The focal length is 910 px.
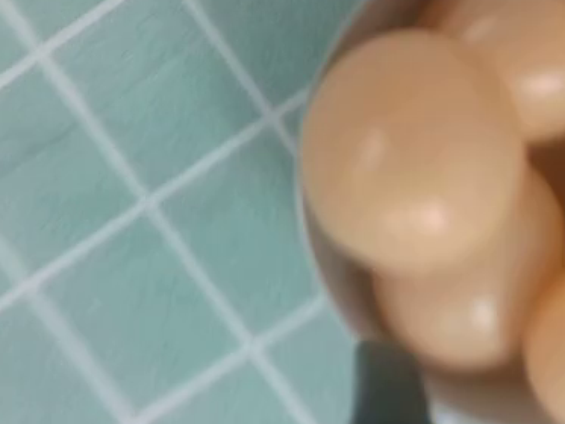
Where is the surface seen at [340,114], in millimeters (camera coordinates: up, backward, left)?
(19, -178, -11)

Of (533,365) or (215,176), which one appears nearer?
(533,365)

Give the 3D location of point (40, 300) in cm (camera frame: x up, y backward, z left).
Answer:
(-2.4, -24.1, 6.4)

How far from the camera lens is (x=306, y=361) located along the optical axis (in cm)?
24.3

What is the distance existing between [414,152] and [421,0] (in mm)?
48

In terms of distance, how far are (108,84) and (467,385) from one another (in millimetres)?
116

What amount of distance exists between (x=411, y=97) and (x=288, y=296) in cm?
8.4

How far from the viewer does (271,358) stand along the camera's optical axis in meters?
0.243

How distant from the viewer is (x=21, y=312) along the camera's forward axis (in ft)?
0.790

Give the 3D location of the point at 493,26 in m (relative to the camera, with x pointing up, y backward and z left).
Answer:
(0.039, -0.195, -0.044)

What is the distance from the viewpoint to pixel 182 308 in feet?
0.791

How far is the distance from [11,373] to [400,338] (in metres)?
0.106

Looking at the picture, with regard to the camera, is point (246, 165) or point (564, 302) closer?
point (564, 302)

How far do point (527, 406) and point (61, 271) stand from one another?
0.397 ft

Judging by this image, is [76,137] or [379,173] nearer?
[379,173]

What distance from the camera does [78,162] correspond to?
9.33 inches

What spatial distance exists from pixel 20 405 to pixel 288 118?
105 millimetres

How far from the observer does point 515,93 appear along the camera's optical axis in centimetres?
19.5

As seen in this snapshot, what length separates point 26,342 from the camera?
242mm

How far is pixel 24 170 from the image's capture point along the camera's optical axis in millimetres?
237

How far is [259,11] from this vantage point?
0.233 m
